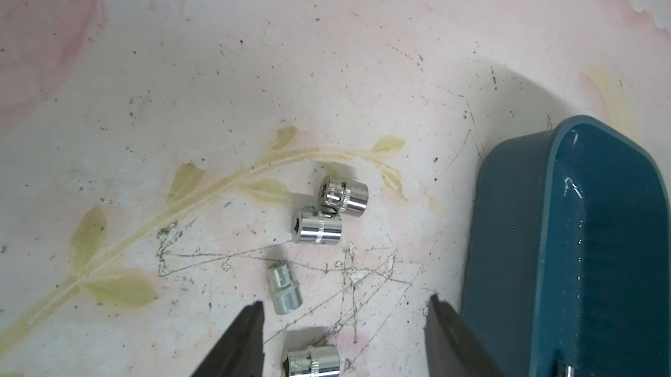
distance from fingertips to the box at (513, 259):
15.5cm.
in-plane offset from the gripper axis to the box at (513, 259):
Right 10.7cm, then down 6.8cm.
